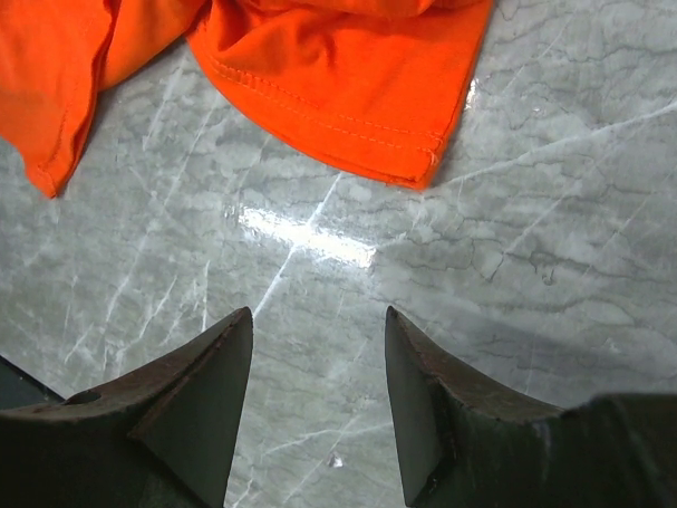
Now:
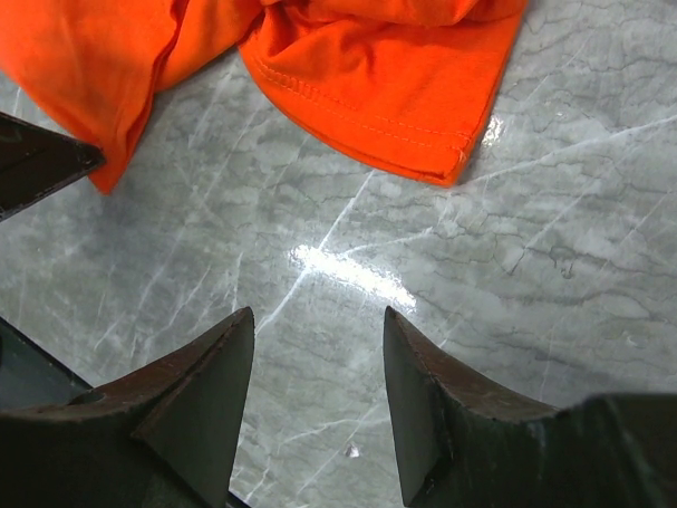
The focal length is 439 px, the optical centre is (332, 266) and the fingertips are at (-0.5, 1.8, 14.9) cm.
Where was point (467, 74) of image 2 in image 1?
[436, 67]
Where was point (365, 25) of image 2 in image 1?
[322, 13]
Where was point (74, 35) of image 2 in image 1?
[0, 26]
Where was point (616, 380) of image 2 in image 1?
[600, 387]
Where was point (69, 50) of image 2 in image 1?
out of view
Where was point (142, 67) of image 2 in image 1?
[81, 63]
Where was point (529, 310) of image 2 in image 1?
[509, 318]
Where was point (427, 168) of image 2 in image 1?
[398, 171]
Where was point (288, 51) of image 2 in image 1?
[240, 44]
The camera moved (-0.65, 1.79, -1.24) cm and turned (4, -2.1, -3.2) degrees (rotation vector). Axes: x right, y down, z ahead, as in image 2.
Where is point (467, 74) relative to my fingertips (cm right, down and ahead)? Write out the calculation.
In image 1: (436, 67)
Lens distortion: small
With the camera's turn undone = (436, 67) rotated by (-4, 2.1, 3.2) degrees = (460, 108)
Disparity in y = 108 - 74 = 34 px
Pixels from centre = 108 - 266 = -158 px
Depth = (focal length * move down - pixels from centre * move ahead) / disparity = (439 * 1.79 - (-158) * (-1.24)) / 34 = (785.81 - 195.92) / 34 = 589.89 / 34 = 17.3 cm
Right of the camera = (x - centre x) * depth / focal length = (467 - 332) * 17.3 / 439 = 5.3 cm
Down from the camera = (y - centre y) * depth / focal length = (74 - 266) * 17.3 / 439 = -7.6 cm
Offset = (right, down, depth) - fingertips = (5.3, -7.6, 17.3) - (-0.5, 1.8, 14.9) = (5.8, -9.4, 2.4) cm
Between the fingers? no
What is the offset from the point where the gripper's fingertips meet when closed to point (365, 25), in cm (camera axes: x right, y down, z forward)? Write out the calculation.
In image 1: (322, 13)
Lens distortion: small
With the camera's turn undone = (322, 13) rotated by (-4, 2.1, 3.2) degrees = (351, 52)
Disparity in y = 52 - 25 = 27 px
Pixels from centre = 52 - 266 = -214 px
Depth = (focal length * move down - pixels from centre * move ahead) / disparity = (439 * 1.79 - (-214) * (-1.24)) / 27 = (785.81 - 265.36) / 27 = 520.45 / 27 = 19.3 cm
Right of the camera = (x - centre x) * depth / focal length = (365 - 332) * 19.3 / 439 = 1.5 cm
Down from the camera = (y - centre y) * depth / focal length = (25 - 266) * 19.3 / 439 = -10.6 cm
Offset = (right, down, depth) - fingertips = (1.5, -10.6, 19.3) - (-0.5, 1.8, 14.9) = (2.0, -12.4, 4.4) cm
Between the fingers? no
